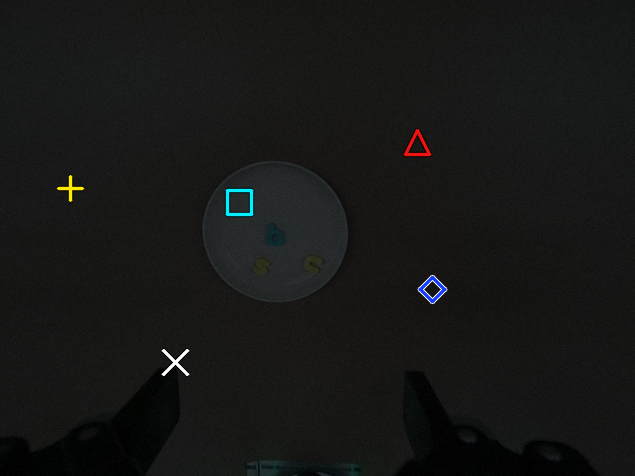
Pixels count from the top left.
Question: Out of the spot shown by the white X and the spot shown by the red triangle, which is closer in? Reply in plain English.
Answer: The spot shown by the red triangle sits closer.

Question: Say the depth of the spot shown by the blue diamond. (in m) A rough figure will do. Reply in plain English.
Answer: About 0.57 meters from the camera.

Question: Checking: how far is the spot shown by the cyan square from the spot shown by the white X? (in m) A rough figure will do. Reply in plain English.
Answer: About 0.28 meters apart.

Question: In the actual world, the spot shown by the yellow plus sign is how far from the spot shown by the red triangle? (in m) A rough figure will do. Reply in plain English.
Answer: I'd say 0.49 meters.

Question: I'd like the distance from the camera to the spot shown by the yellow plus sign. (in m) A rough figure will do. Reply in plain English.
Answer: Around 0.54 meters.

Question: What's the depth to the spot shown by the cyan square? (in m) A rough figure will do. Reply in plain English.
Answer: Somewhere near 0.53 meters.

